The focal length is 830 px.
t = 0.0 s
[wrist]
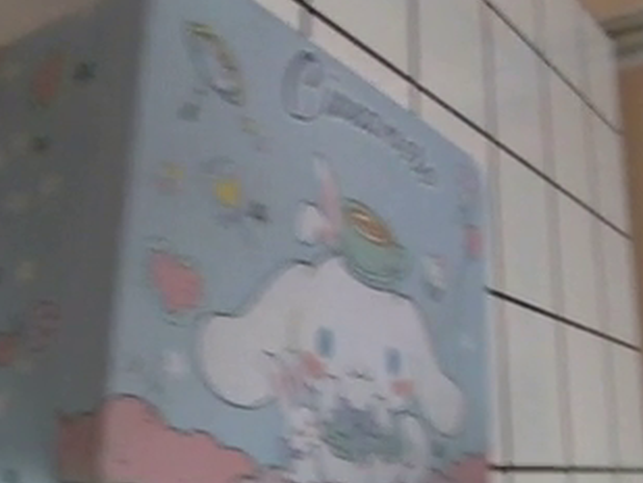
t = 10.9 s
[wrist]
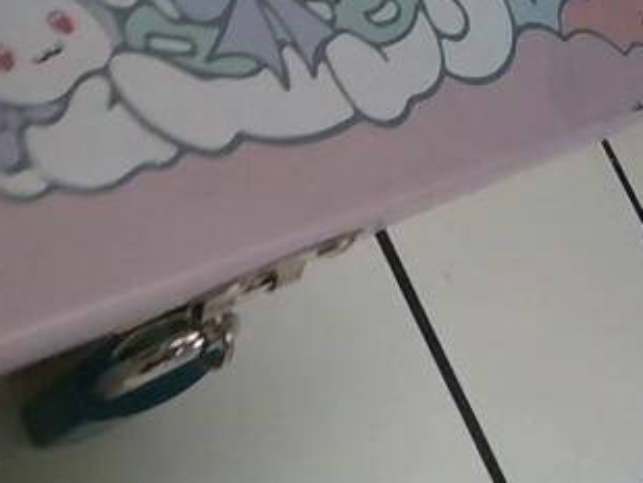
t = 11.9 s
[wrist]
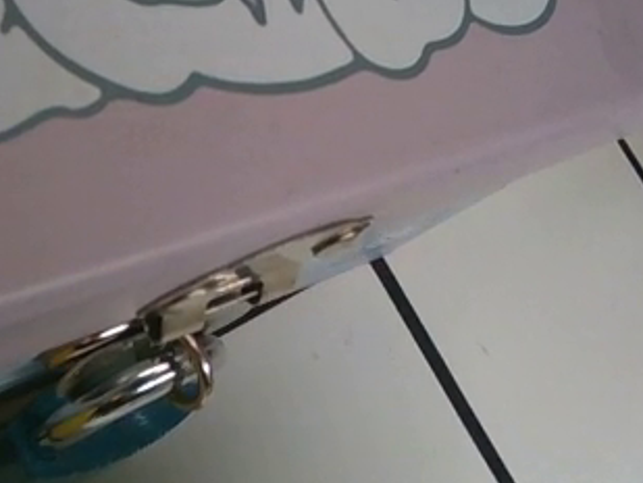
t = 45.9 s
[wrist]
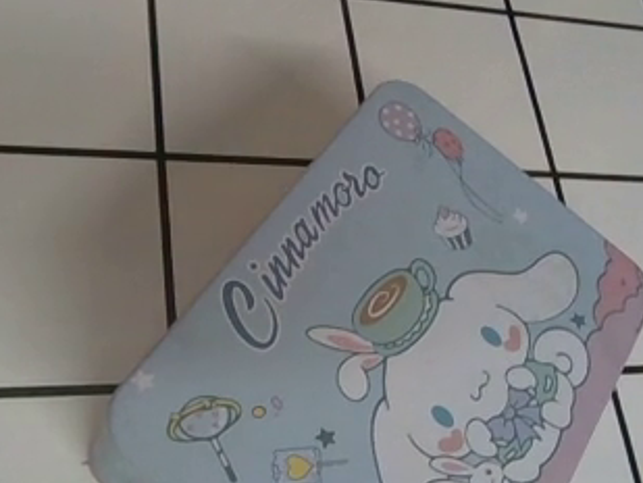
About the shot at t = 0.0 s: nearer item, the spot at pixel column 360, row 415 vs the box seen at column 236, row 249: box seen at column 236, row 249
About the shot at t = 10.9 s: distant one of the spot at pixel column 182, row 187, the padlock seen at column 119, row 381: padlock seen at column 119, row 381
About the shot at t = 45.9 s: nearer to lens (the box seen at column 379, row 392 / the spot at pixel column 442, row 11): box seen at column 379, row 392
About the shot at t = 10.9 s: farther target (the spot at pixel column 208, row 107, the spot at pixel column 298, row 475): spot at pixel column 298, row 475
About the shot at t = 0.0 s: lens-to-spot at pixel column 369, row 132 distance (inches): 9.8
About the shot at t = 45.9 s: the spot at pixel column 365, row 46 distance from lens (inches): 16.3
